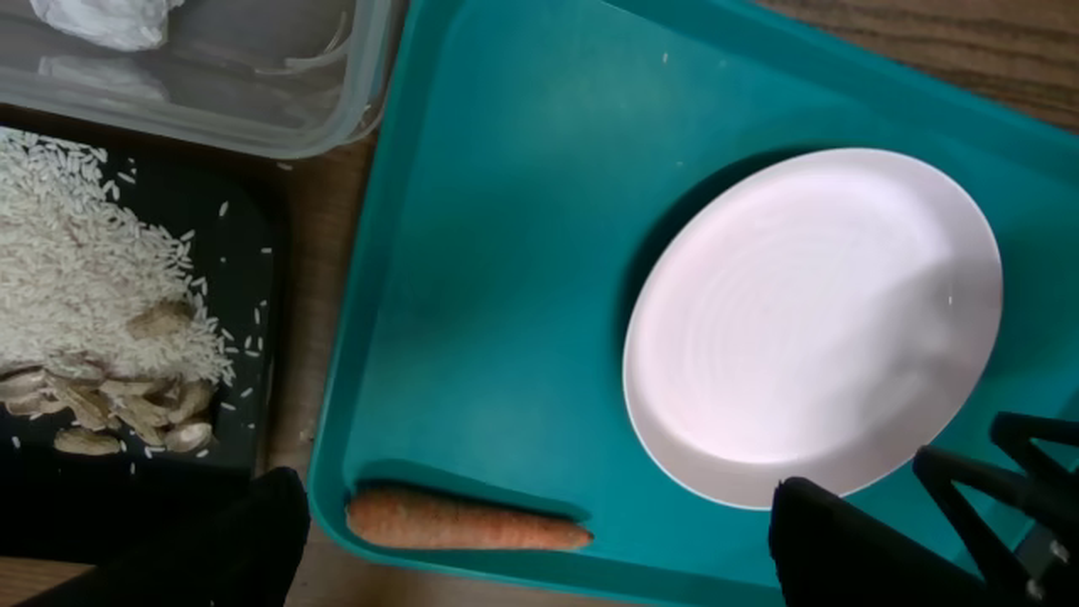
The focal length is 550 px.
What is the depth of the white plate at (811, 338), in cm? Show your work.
Real size ≈ 19.1 cm
Edge pixels: (669, 473), (956, 185)
Apparent size = √((956 - 669)² + (473 - 185)²) = 407 px
Distance from the camera = focal length × real size / apparent size = 550 × 19.1 / 407 = 25.8 cm
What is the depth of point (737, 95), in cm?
23.4
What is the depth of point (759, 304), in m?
0.267
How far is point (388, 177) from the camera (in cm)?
22.4
